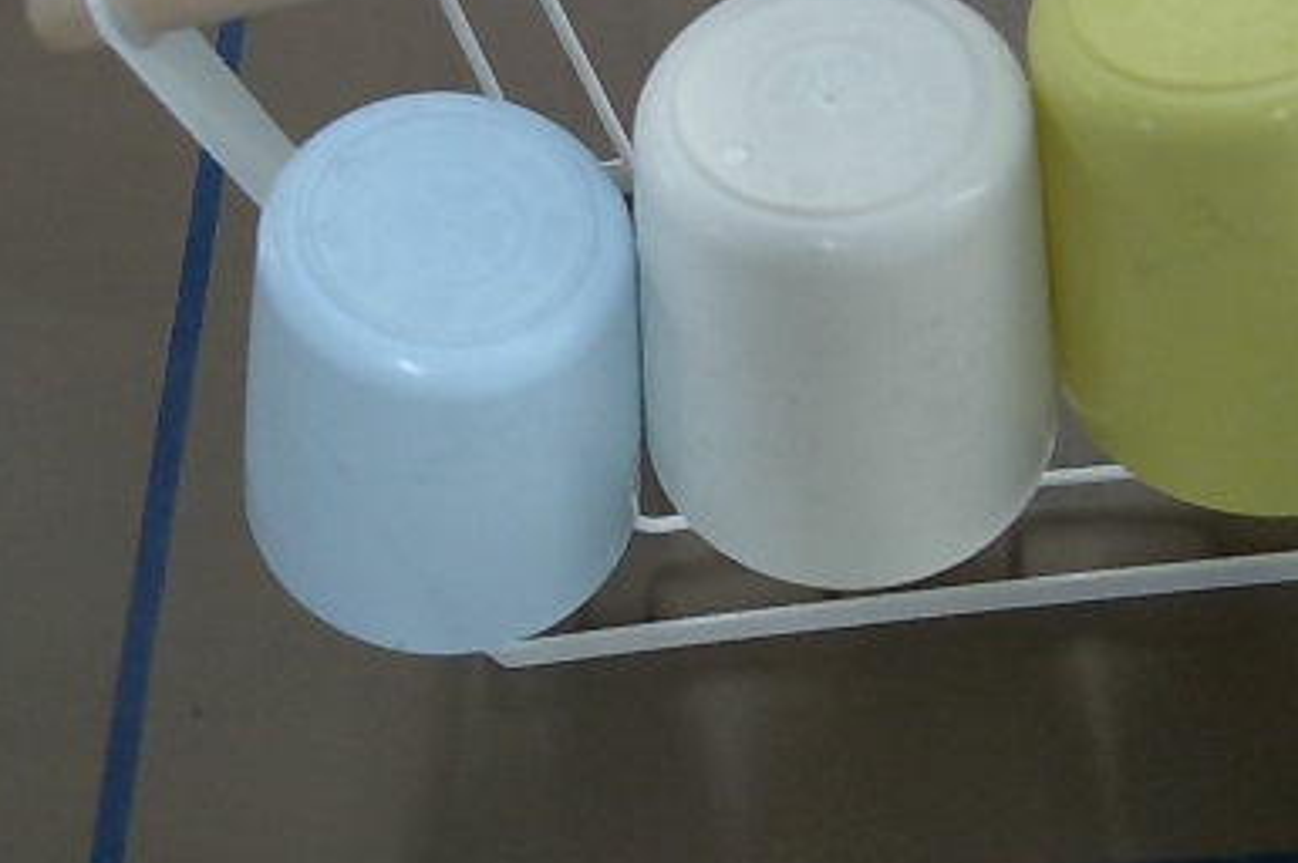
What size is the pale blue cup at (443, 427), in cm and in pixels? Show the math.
True size ≈ 9.9 cm
Endpoints: (443, 96), (443, 652)
Apparent size = 652 - 96 = 556 px
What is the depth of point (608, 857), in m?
0.347
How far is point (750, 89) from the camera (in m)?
0.224
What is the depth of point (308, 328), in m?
0.228
